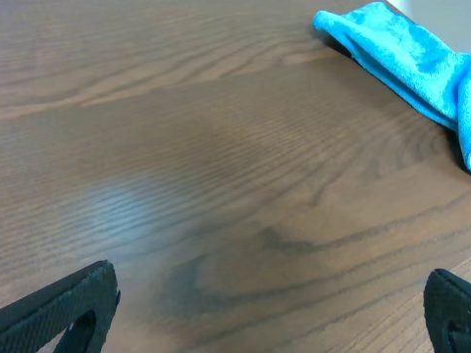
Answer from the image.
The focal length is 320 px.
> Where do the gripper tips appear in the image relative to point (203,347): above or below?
above
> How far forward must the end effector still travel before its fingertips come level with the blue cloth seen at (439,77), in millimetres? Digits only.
312
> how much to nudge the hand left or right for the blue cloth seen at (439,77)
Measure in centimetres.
right: 19.6
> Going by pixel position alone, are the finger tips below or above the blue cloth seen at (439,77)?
below
